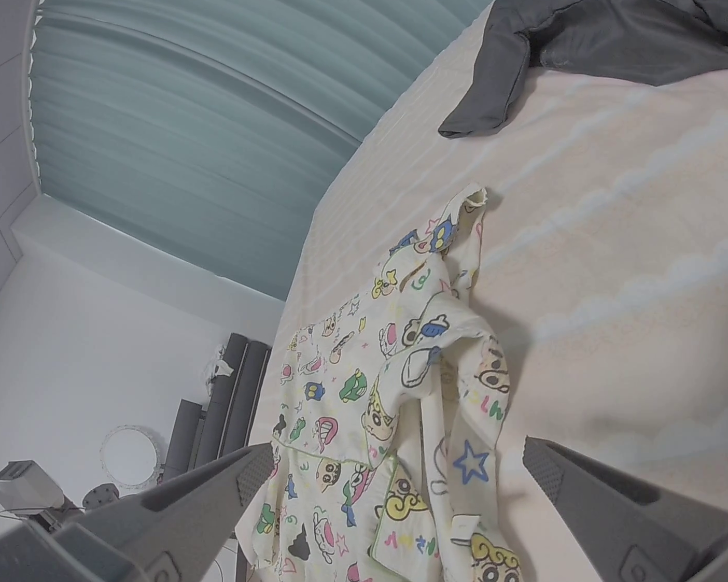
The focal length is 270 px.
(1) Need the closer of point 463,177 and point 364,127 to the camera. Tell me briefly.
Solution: Point 463,177, I think.
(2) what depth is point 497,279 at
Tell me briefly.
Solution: Around 7.6 inches.
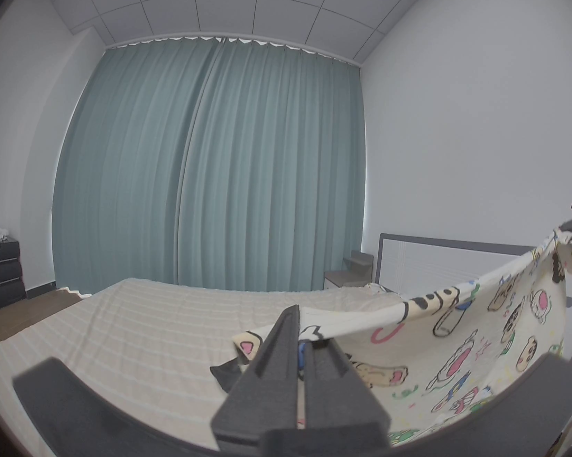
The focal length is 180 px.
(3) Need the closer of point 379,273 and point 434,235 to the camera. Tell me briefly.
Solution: Point 434,235, I think.
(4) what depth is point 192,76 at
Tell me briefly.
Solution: Around 50.2 inches.
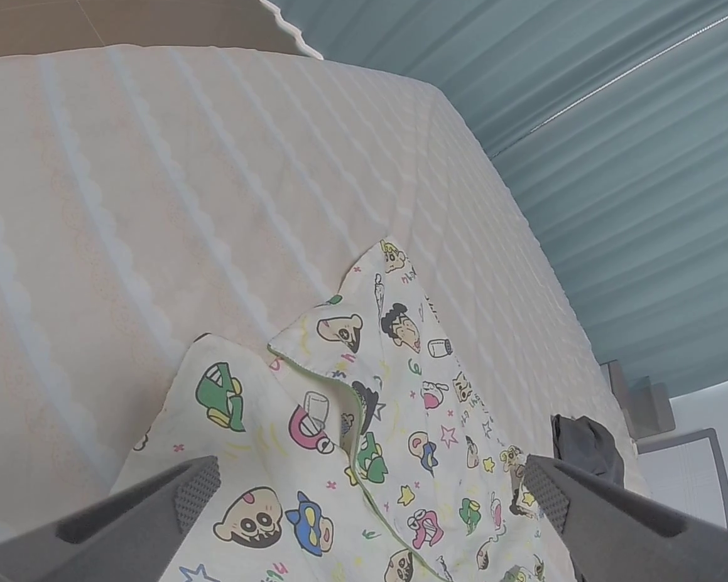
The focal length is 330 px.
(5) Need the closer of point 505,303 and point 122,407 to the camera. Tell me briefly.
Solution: Point 122,407, I think.
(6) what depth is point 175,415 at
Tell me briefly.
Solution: Around 6.9 inches.
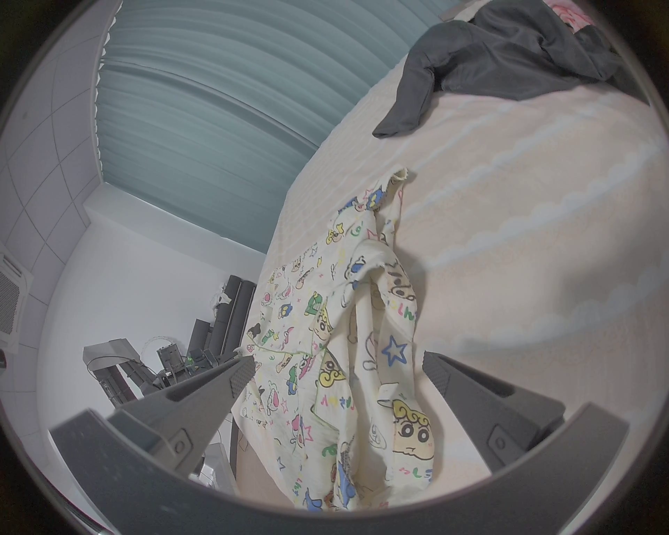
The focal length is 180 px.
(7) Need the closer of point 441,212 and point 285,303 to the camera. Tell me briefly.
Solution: Point 441,212, I think.
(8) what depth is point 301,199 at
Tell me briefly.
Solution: Around 30.0 inches.
